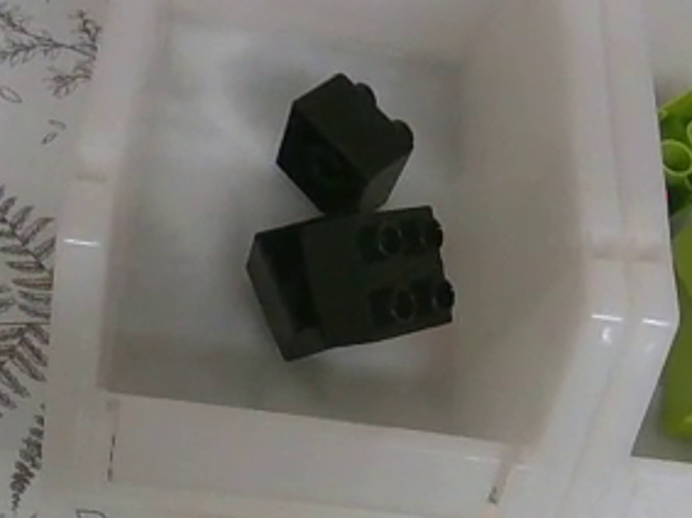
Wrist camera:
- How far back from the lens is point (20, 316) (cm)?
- around 25.8 cm
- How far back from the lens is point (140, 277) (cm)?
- around 27.0 cm
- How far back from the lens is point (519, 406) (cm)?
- around 23.0 cm
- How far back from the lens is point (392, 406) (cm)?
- around 26.8 cm
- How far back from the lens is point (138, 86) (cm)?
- around 21.2 cm
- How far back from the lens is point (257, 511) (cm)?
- around 21.6 cm
